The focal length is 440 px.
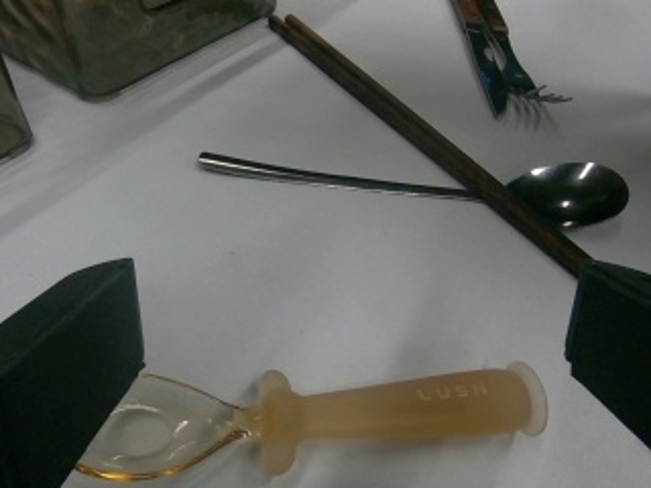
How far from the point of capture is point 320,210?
181 millimetres

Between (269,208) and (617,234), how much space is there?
157mm

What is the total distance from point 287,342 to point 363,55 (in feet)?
0.657

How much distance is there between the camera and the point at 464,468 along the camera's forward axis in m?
0.126

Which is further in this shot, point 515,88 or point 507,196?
point 515,88

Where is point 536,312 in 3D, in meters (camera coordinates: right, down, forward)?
(0.078, 0.025, 0.166)

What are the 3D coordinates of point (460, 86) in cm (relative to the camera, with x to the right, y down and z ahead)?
(8.1, -9.5, 26.7)

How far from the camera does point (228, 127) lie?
8.13 inches

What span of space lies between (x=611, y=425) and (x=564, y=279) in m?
0.057

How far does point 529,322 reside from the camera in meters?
0.163

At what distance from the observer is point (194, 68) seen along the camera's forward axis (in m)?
0.233

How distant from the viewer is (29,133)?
17.6cm

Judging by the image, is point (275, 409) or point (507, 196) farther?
point (507, 196)

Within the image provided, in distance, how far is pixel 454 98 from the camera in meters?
0.256

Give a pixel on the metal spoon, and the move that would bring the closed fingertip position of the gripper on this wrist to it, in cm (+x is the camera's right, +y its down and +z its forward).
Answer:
(411, 184), offset (3.3, -3.5, 8.8)

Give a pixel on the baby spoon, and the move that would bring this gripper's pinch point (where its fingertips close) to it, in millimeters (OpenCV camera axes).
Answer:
[330,417], offset (-5, 39, 4)

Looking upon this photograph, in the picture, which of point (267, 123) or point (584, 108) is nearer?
point (267, 123)

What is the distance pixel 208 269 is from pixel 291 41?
0.172 meters

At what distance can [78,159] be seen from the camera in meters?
0.178
